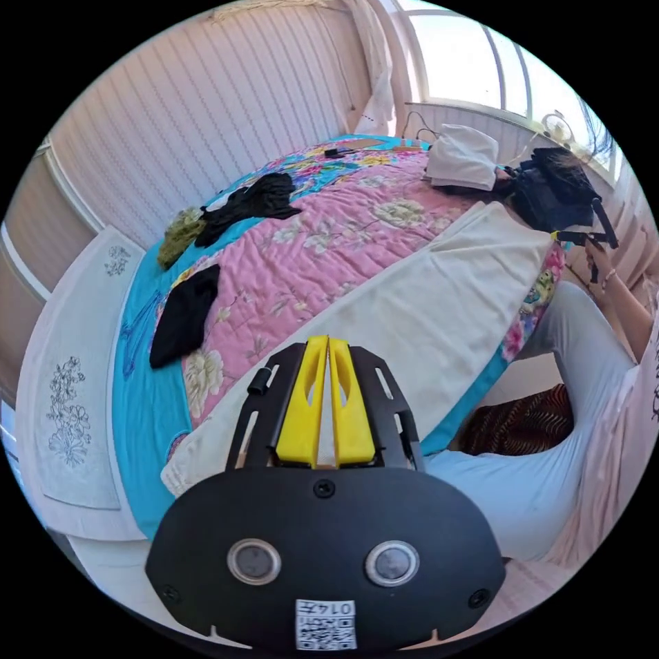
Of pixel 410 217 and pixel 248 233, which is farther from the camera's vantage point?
pixel 248 233

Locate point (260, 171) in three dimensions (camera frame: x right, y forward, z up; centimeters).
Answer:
(-52.6, 115.6, 121.1)

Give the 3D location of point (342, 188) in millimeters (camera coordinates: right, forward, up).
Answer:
(50, 637, 543)

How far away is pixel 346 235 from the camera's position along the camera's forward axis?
19.89 inches

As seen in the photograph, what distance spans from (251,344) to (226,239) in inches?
21.86

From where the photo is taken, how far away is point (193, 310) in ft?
1.49

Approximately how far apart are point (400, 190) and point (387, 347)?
59.3 cm

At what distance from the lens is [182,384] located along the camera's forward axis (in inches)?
16.03

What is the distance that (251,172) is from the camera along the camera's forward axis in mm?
1247

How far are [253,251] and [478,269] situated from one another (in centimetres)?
61.5

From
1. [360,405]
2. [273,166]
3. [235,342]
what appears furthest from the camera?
[273,166]

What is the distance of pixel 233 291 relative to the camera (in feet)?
1.62

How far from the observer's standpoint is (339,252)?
1.555 ft

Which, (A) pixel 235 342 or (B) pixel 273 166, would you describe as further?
(B) pixel 273 166

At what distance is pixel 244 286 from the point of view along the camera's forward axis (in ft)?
1.61

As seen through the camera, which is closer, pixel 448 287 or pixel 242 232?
pixel 448 287

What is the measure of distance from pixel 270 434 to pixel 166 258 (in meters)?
1.15

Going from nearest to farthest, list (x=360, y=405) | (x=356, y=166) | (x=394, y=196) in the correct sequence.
(x=360, y=405)
(x=394, y=196)
(x=356, y=166)

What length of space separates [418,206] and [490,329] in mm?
443

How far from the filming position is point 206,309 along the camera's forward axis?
47.5 centimetres

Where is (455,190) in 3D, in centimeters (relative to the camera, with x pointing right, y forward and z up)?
(42.8, 48.3, 48.1)

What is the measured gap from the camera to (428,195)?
1.707ft

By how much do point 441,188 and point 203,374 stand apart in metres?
0.94
